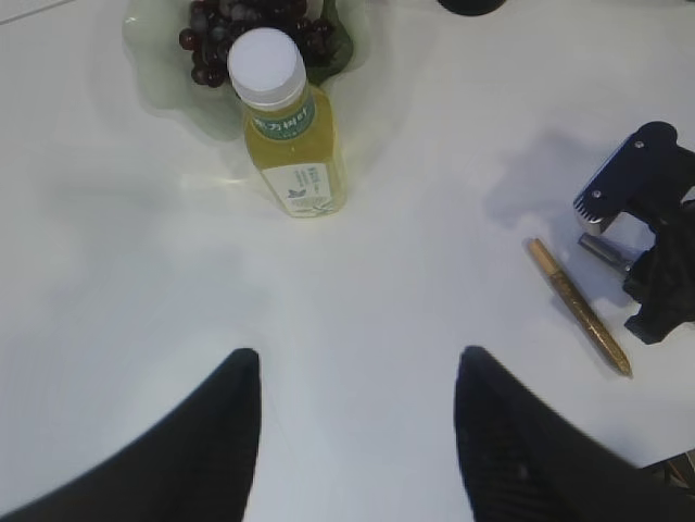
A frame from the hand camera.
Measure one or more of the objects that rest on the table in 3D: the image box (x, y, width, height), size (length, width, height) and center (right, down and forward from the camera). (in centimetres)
yellow juice bottle: [228, 28, 117, 189], [5.7, 5.0, 20.5], [-3.4, -7.9, 37.9] cm

